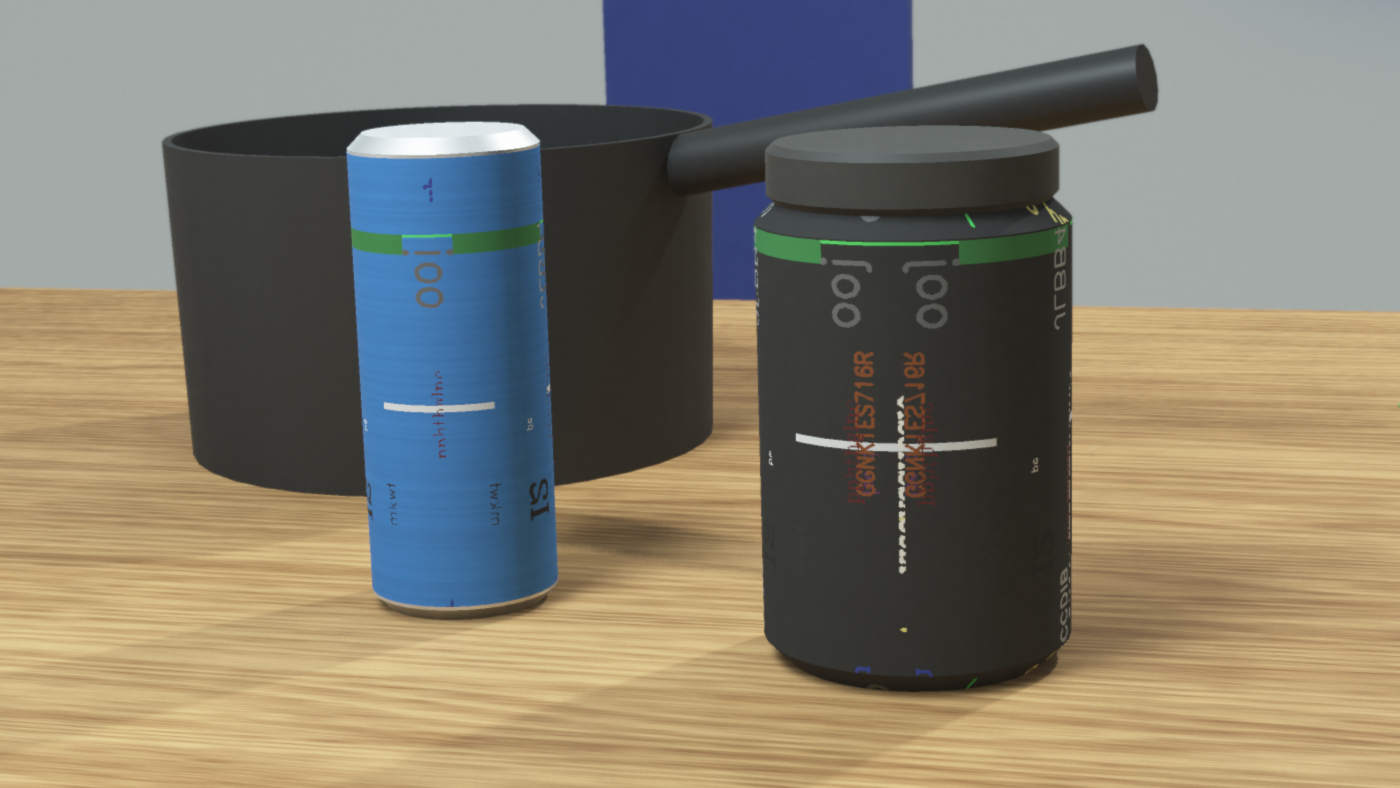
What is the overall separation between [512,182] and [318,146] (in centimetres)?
32.9

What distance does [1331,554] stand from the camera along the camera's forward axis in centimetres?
70.6

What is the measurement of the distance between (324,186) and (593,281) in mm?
95

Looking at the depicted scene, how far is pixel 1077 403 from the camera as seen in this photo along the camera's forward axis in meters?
0.923

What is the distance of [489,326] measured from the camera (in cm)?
64.9

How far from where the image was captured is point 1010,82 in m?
0.769

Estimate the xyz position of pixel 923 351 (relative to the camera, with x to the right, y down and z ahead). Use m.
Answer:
(0.053, -0.010, 0.571)

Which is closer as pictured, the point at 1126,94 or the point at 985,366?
the point at 985,366

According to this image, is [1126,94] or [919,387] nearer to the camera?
[919,387]

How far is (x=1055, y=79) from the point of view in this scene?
76.1 centimetres

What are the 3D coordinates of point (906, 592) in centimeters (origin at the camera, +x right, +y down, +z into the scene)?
(5.0, 4.8, 58.4)

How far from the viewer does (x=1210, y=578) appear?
68.5 centimetres

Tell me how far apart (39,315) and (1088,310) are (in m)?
0.519

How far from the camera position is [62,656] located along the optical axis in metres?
0.644

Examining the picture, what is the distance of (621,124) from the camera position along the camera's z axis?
950 mm

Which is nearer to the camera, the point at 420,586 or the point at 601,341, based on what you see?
the point at 420,586

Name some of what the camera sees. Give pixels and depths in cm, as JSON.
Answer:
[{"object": "can", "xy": [454, 367], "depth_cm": 64.8}]

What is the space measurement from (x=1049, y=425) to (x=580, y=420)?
0.850ft
